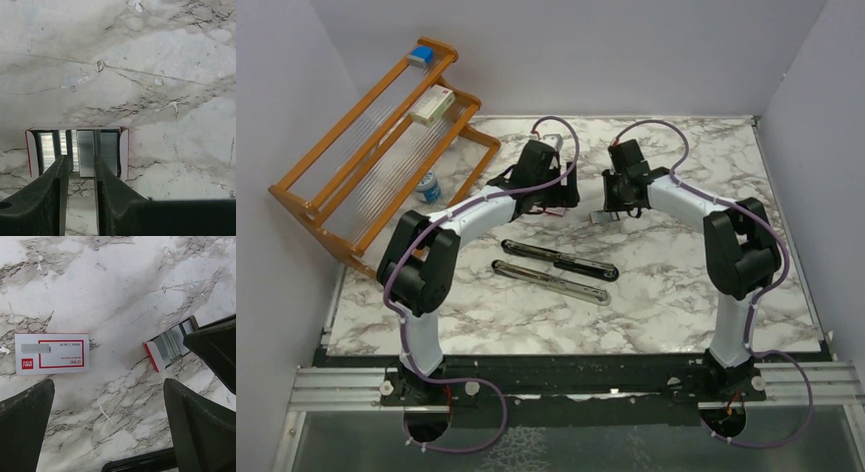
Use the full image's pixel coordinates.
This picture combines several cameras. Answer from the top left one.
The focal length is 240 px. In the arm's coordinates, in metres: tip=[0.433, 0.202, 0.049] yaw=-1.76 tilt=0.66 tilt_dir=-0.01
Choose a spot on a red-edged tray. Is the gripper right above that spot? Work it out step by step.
Red-edged tray: at (32, 153)
Where the gripper would land: (87, 148)
Offset right in the image ≈ -0.044 m
Offset up in the image ≈ -0.005 m
Image right, in the arm's axes = (cos(yaw), sin(yaw)) = (cos(-1.76), sin(-1.76)) = (-0.188, -0.982)
Image up, in the arm's axes = (-sin(yaw), cos(yaw)) = (0.982, -0.188)
Move = offset right × image right + offset up × image up = -0.044 × (-0.188, -0.982) + (-0.005) × (0.982, -0.188) = (0.003, 0.044) m
Goal = tip + move = (0.433, 0.202) + (0.003, 0.044) = (0.436, 0.246) m
Length of the move = √(0.003² + 0.044²) = 0.044 m
Lined up (within 0.02 m)? 0.044 ≥ 0.02, so no
